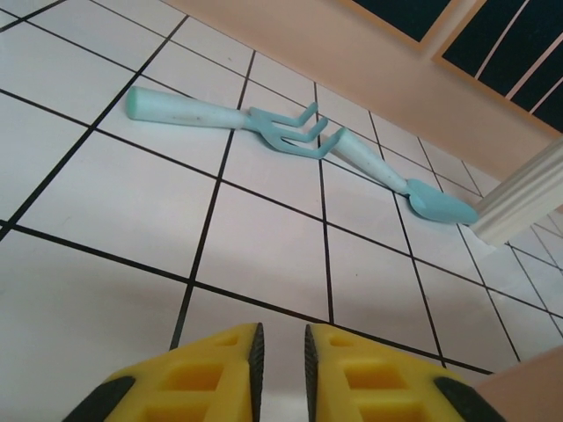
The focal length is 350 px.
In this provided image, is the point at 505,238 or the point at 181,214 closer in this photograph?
the point at 181,214

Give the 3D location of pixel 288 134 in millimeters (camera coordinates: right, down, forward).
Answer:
(10, -83, 372)

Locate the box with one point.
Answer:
[529, 396]

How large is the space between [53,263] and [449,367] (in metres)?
0.277

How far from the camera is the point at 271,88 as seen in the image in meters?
0.439

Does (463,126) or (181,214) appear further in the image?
(463,126)

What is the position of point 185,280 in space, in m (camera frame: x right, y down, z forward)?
(-0.057, 0.040, 0.208)

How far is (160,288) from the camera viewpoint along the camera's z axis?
197 mm

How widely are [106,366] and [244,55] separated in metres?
0.418

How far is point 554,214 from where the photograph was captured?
0.663m

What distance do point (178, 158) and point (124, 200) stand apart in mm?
64

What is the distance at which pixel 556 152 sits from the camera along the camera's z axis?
36.8cm

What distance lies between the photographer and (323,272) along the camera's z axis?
0.877ft

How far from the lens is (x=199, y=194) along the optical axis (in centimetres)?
25.9

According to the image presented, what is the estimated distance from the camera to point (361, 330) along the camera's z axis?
0.247 meters

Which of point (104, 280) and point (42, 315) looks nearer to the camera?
point (42, 315)

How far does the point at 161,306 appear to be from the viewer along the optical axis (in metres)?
0.191

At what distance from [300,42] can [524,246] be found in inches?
17.29
